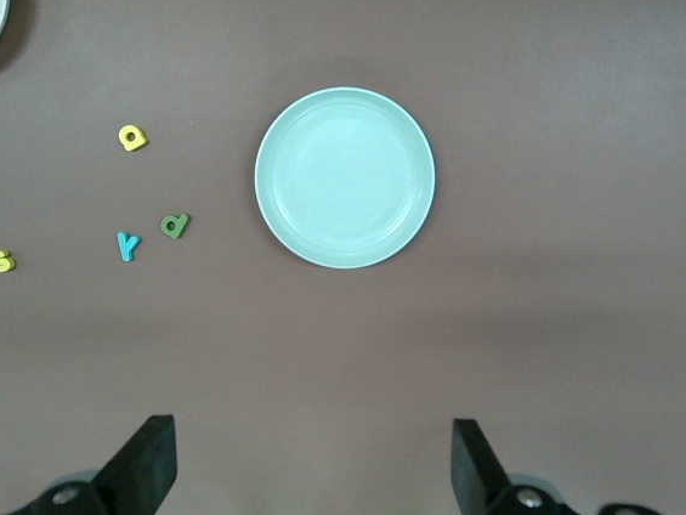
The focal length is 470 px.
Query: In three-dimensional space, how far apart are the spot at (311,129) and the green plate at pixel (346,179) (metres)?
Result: 0.068 m
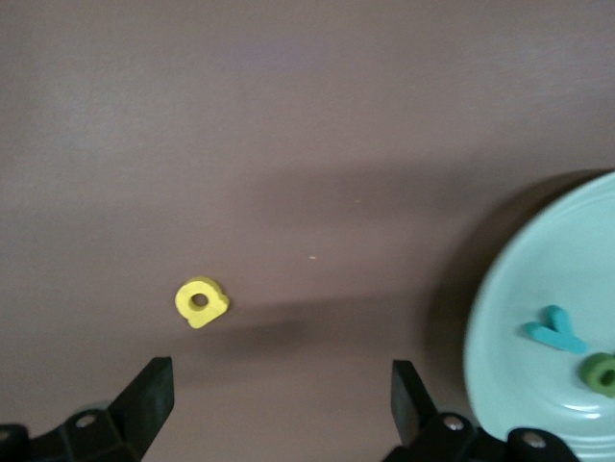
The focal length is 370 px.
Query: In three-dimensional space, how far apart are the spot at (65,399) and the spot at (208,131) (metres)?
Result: 0.185 m
